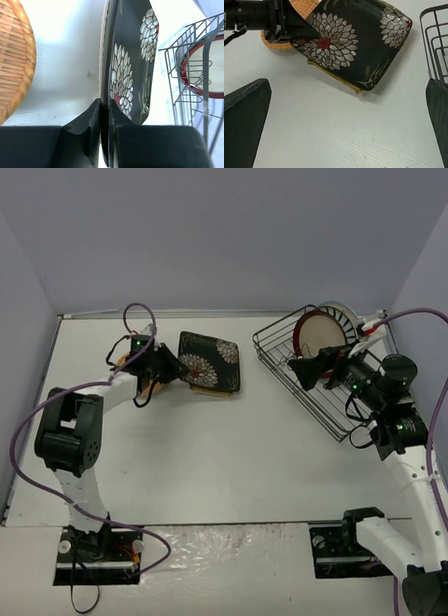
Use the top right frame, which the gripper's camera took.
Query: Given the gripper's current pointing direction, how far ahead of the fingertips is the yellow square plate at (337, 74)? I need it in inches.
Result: About 8 inches.
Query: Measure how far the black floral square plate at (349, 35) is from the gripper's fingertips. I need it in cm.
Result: About 39 centimetres.
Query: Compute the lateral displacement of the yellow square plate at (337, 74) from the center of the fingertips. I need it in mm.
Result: Left 20 millimetres.
